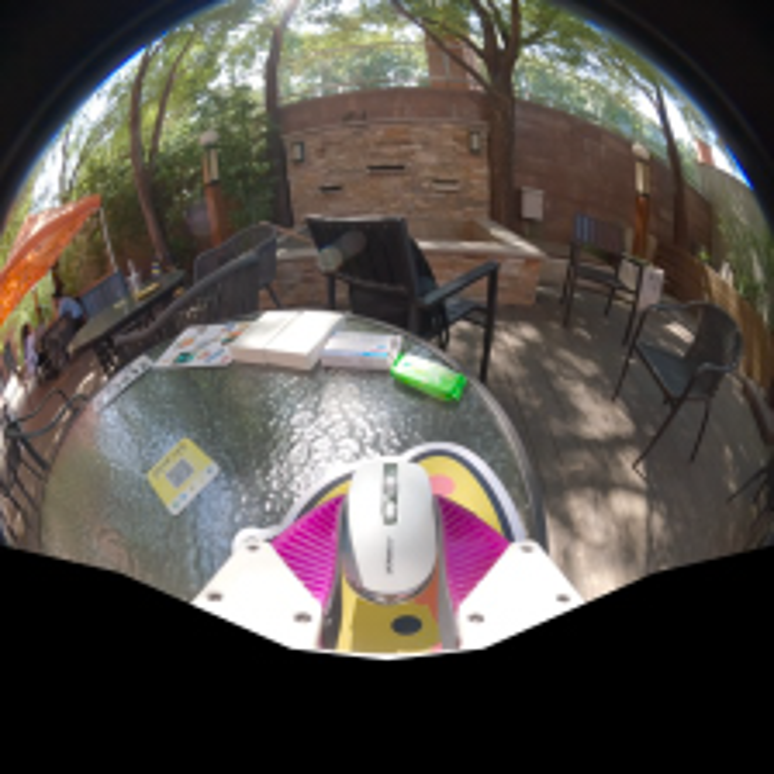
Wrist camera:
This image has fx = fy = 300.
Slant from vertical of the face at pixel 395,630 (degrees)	89°
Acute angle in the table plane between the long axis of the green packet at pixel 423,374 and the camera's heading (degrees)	51°
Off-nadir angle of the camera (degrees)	51°
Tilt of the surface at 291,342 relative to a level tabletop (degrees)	3°
